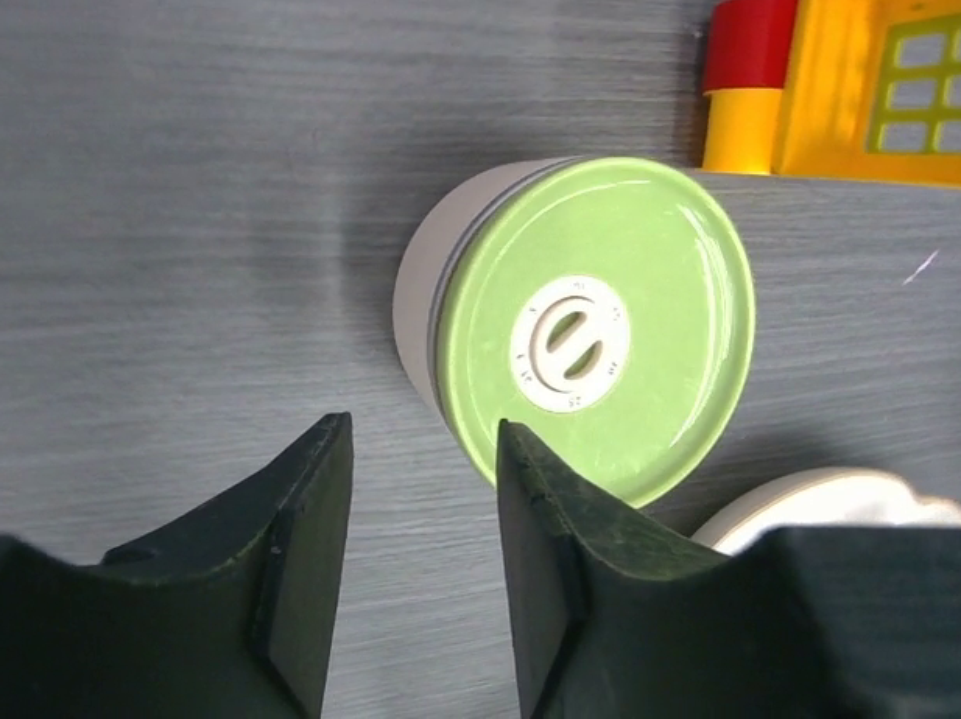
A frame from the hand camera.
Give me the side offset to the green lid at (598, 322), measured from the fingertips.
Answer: The left/right displacement of the green lid at (598, 322) relative to the tool tip is 5.5 centimetres to the right.
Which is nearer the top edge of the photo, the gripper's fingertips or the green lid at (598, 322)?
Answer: The green lid at (598, 322) is nearer the top of the photo than the gripper's fingertips.
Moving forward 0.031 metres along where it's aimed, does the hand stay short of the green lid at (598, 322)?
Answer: Yep.
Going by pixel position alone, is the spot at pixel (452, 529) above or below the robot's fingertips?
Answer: The spot at pixel (452, 529) appears below the robot's fingertips in the picture.
